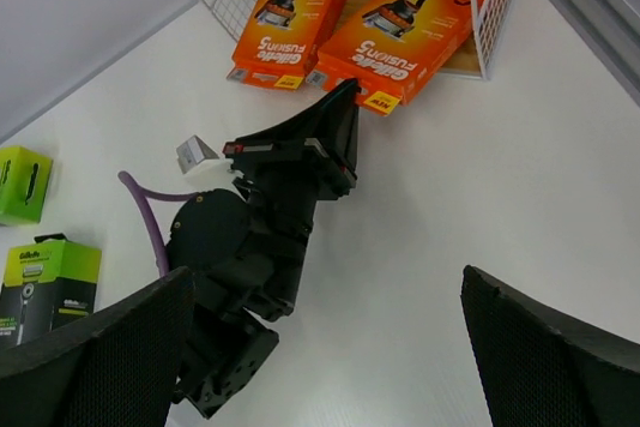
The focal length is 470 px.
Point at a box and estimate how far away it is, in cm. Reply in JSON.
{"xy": [50, 275], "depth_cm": 53.4}
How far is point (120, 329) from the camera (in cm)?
9.9
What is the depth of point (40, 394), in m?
0.072
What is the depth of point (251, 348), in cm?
33.8
